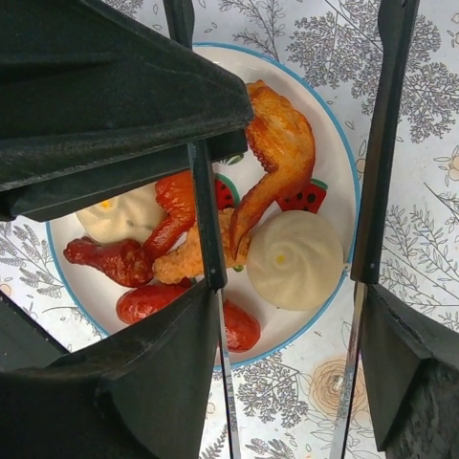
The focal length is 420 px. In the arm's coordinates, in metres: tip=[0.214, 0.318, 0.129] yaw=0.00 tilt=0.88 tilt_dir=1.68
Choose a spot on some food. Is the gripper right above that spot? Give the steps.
Food: pixel (295, 262)
Spot straight below the gripper: (307, 268)
Error right in the image ≈ -0.006 m
Error up in the image ≈ 0.003 m
Image right, in the arm's axes = (cos(yaw), sin(yaw)) = (cos(0.00), sin(0.00)) = (1.000, 0.000)
Image up, in the arm's axes = (-sin(yaw), cos(yaw)) = (0.000, 1.000)
Move = error right × image right + error up × image up = -0.006 × (1.000, 0.000) + 0.003 × (0.000, 1.000) = (-0.006, 0.003) m
New position = tip + move = (0.214, 0.318) + (-0.006, 0.003) = (0.208, 0.321) m
Distance to move = √((-0.006)² + 0.003²) = 0.007 m
Lined up (within 0.02 m)? 0.007 < 0.02, so yes
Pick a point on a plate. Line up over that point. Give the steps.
Plate: pixel (96, 292)
Spot straight below the gripper: (307, 268)
Error right in the image ≈ -0.143 m
Error up in the image ≈ -0.019 m
Image right, in the arm's axes = (cos(yaw), sin(yaw)) = (cos(0.00), sin(0.00)) = (1.000, 0.000)
Image up, in the arm's axes = (-sin(yaw), cos(yaw)) = (0.000, 1.000)
Move = error right × image right + error up × image up = -0.143 × (1.000, 0.000) + (-0.019) × (0.000, 1.000) = (-0.143, -0.019) m
New position = tip + move = (0.214, 0.318) + (-0.143, -0.019) = (0.071, 0.299) m
Distance to move = √((-0.143)² + (-0.019)²) = 0.144 m
Lined up before the move (within 0.02 m)? 0.144 ≥ 0.02, so no
